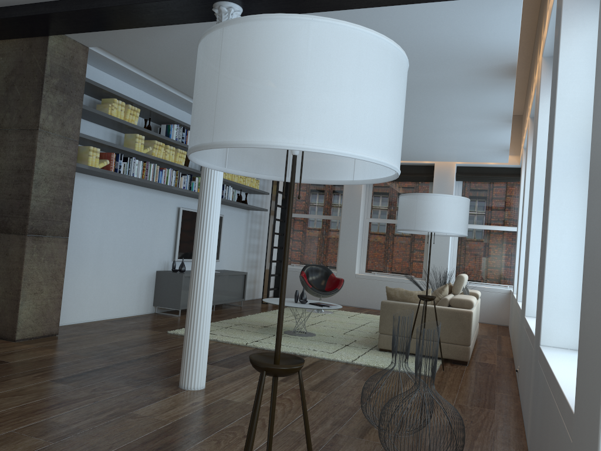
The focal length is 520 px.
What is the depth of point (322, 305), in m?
6.520
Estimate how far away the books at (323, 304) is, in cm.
654.0
